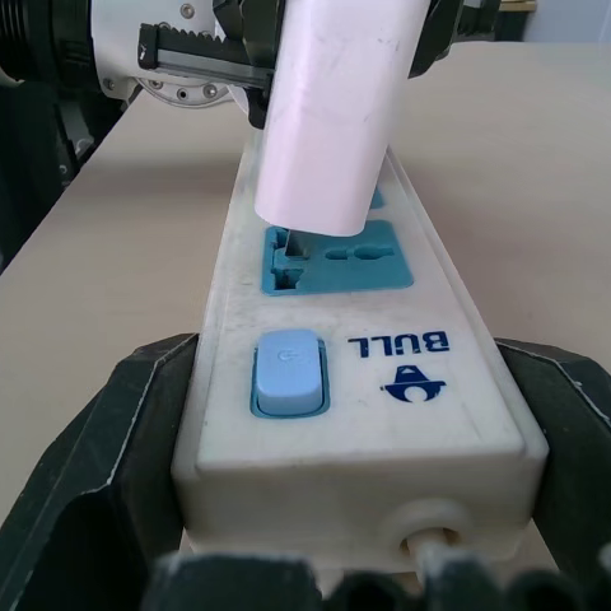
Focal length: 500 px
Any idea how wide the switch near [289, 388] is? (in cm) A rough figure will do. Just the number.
1
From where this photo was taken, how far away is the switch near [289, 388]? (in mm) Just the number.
78
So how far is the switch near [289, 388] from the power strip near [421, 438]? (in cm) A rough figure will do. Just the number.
2
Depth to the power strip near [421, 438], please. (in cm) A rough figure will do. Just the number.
7
